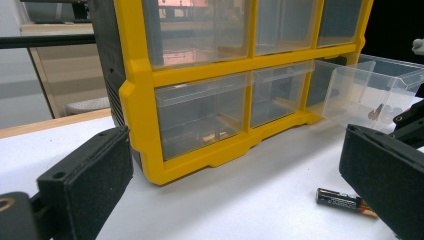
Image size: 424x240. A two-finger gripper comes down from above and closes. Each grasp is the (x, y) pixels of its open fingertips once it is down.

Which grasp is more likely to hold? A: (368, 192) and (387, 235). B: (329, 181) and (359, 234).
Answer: B

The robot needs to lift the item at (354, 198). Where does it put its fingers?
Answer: [[334, 186], [346, 226]]

